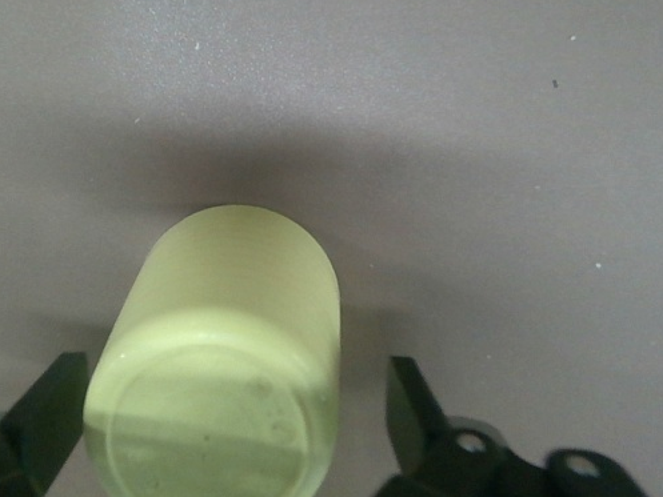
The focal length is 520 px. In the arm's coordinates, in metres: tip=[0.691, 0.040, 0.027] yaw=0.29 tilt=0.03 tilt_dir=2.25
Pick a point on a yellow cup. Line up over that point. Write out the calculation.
Yellow cup: at (212, 396)
Where the gripper would land: (242, 369)
Gap right in the picture: about -0.002 m
Gap up in the picture: about 0.018 m, ignoring height (the point only appears below the landing spot because of the viewpoint)
Picture right, in the arm's axes = (cos(yaw), sin(yaw)) = (cos(0.29), sin(0.29)) = (0.958, 0.286)
Picture up, in the arm's axes = (-sin(yaw), cos(yaw)) = (-0.286, 0.958)
Move = gap right * picture right + gap up * picture up = -0.002 * (0.958, 0.286) + 0.018 * (-0.286, 0.958) = (-0.007, 0.017) m
Goal = tip + move = (0.691, 0.040) + (-0.007, 0.017) = (0.684, 0.057) m
Distance to move = sqrt((-0.007)^2 + 0.017^2) = 0.018 m
Lined up to begin with (within 0.02 m)? 0.018 < 0.02, so yes
